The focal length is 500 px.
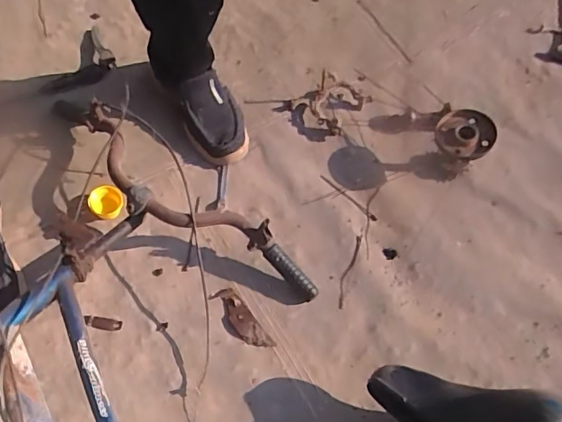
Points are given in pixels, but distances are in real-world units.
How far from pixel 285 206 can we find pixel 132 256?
26.6 centimetres

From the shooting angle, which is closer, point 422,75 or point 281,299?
point 281,299

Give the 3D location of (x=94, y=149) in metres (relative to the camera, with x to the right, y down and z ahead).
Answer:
(-0.328, -0.105, 0.864)

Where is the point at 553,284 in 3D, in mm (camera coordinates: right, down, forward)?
(413, 120, 824)

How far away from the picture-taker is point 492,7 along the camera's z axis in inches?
44.24

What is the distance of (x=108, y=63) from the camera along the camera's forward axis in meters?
0.93

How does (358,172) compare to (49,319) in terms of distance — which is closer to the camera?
(49,319)

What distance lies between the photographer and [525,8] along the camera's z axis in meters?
1.17

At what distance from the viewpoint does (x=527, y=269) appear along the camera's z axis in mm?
828

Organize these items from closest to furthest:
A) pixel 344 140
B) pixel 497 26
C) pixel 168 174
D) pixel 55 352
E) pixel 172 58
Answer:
pixel 55 352 → pixel 172 58 → pixel 168 174 → pixel 344 140 → pixel 497 26

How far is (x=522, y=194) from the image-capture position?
923 mm

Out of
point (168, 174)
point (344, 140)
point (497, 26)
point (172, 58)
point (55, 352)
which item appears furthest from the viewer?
point (497, 26)

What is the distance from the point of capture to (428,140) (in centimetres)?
93.1

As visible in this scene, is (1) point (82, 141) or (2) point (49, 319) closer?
(2) point (49, 319)

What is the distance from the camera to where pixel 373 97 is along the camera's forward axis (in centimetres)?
96.8

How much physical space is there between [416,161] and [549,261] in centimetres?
26.0

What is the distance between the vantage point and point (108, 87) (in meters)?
0.91

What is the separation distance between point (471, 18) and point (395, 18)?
0.15m

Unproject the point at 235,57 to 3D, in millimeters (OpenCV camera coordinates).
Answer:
(-94, -286, 1001)

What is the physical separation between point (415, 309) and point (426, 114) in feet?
1.16

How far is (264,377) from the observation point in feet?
2.30

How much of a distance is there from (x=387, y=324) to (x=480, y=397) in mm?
193

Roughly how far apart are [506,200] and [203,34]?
559mm
